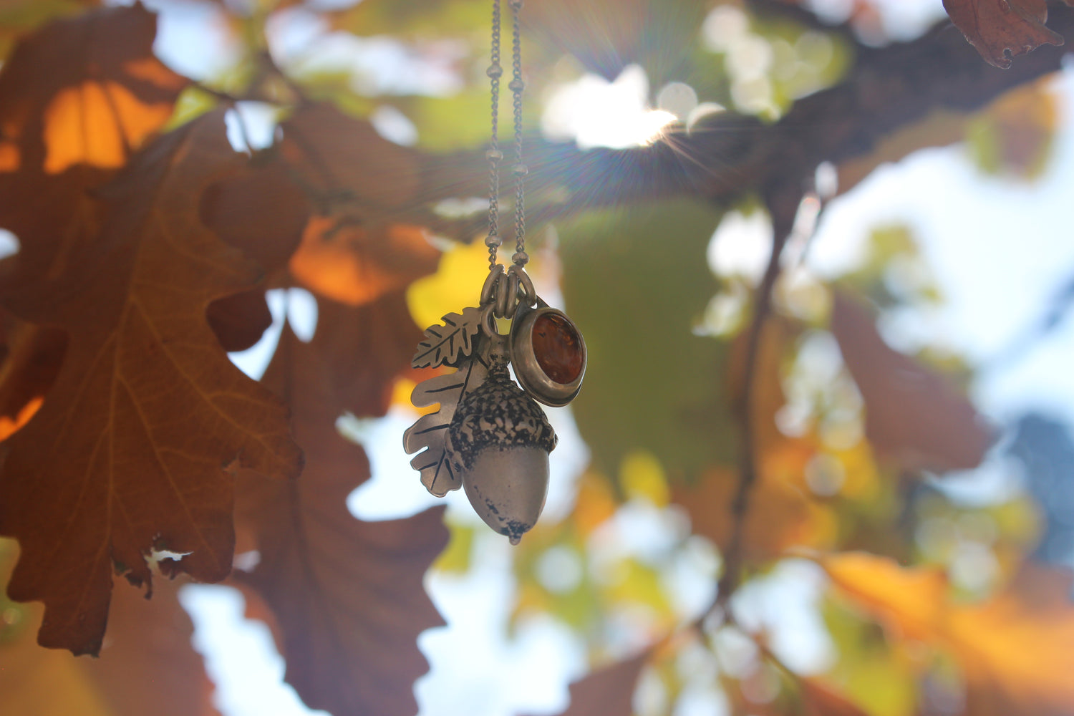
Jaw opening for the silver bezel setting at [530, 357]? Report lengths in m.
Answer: Roughly 0.010 meters
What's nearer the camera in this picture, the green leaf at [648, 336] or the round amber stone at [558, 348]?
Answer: The round amber stone
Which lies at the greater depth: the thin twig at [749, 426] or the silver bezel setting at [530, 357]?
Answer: The thin twig
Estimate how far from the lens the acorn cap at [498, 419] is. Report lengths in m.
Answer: Roughly 0.126 meters
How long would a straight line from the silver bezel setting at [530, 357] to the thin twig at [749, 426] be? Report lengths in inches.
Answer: Roughly 3.7 inches
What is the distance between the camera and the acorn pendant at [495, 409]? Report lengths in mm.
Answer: Roughly 126 millimeters
